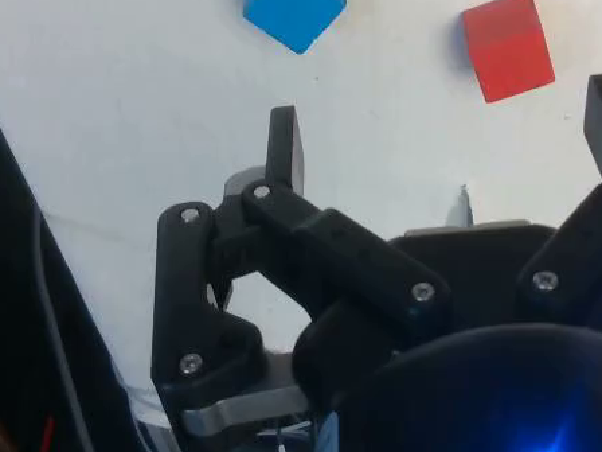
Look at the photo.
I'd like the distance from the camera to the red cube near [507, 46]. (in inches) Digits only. 21.2
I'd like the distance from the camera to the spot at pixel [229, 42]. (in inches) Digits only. 23.8
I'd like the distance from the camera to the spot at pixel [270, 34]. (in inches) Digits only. 21.3
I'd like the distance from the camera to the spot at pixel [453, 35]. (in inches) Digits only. 23.2
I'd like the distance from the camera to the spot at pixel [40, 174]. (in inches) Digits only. 28.0
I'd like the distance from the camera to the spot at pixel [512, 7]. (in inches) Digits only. 21.8
